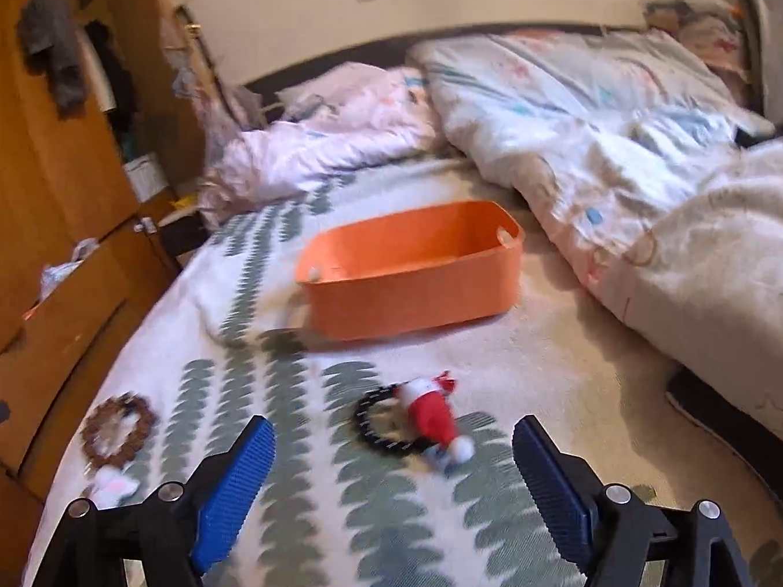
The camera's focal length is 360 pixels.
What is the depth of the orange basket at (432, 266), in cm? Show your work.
True span ≈ 17.7 cm
Opposite edges: (305, 290), (522, 250)
Span in pixels = sqrt((522 - 305)^2 + (290 - 250)^2) = 221 px
Distance = focal length * true span / span in pixels = 360 * 17.7 / 221 = 28.8 cm
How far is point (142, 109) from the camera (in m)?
1.234
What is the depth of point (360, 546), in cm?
17.0
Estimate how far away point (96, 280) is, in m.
0.880
